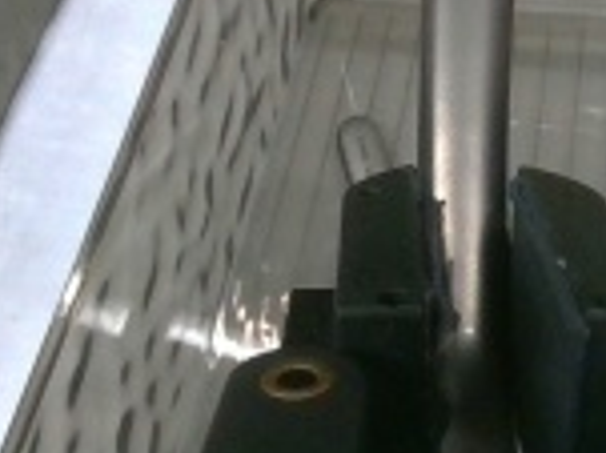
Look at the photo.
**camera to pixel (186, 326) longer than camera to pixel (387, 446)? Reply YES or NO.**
YES

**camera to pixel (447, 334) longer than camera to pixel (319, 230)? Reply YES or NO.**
NO

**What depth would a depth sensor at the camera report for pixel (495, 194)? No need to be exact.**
The camera is 0.10 m from pixel (495, 194).

